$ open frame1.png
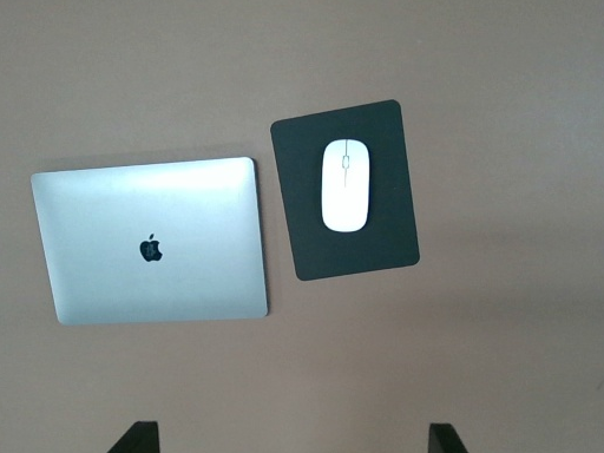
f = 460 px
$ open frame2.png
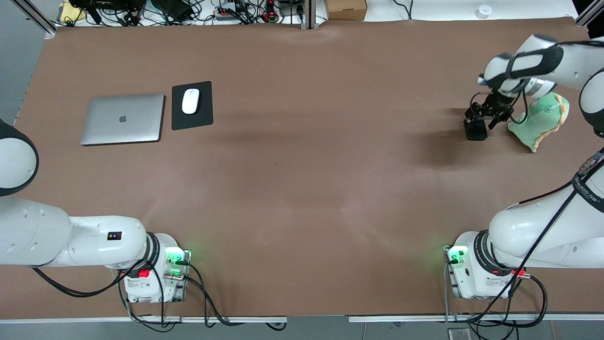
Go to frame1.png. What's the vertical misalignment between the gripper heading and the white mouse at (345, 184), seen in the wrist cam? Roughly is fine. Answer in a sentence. To line the gripper up with the white mouse at (345, 184) in its own frame, it must move 137 mm up.
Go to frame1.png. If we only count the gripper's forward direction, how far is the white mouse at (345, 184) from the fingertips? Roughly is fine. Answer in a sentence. Along the gripper's pointing direction, the white mouse at (345, 184) lies ahead of the fingertips by 414 mm.
